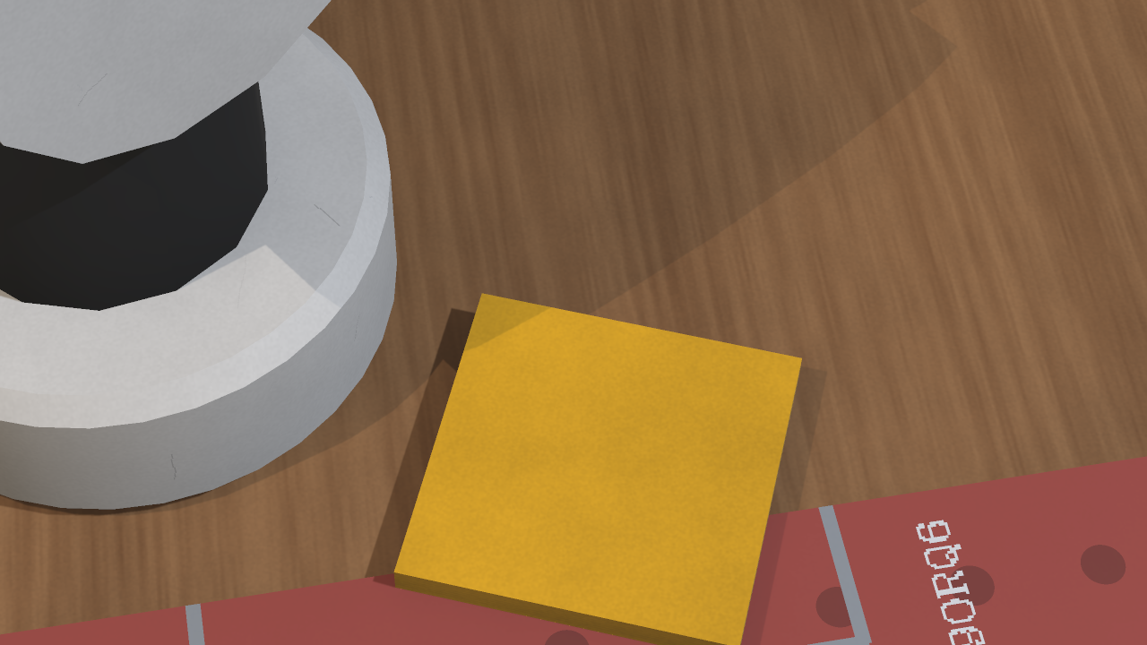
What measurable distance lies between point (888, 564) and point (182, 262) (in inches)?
5.26

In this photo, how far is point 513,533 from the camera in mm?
413

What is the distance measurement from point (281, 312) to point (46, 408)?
0.043m

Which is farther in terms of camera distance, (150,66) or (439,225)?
(439,225)

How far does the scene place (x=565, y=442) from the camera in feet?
1.392

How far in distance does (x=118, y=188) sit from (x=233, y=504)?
0.231ft

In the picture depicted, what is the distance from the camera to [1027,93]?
48.3 centimetres

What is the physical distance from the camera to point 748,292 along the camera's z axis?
0.454 m

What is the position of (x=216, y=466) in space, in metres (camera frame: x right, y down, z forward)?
(-0.063, 0.025, 0.417)

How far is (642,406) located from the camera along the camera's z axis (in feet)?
1.407

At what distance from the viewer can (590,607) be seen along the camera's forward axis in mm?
405

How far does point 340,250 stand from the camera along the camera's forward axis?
0.414 m

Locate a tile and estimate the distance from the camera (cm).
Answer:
[601,476], 42.0 cm

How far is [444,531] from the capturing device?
413mm

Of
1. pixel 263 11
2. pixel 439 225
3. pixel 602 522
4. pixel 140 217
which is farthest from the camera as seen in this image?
pixel 439 225

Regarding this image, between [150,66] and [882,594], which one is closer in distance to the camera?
[150,66]

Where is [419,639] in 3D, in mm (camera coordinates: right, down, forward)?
(-26, 54, 408)
